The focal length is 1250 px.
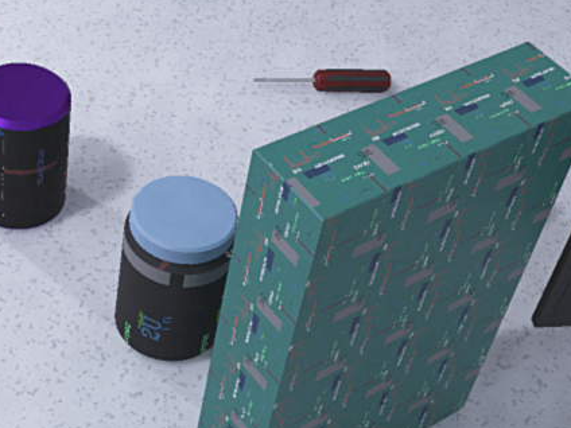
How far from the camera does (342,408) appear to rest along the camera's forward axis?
0.754 meters

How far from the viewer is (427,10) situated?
48.60 inches

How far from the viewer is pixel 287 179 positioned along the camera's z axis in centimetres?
60.3

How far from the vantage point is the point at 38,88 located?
35.10 inches

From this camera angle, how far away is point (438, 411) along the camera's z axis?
2.832ft

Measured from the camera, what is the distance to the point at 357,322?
68.6cm

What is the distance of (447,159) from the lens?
2.077ft

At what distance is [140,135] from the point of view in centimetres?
103.8
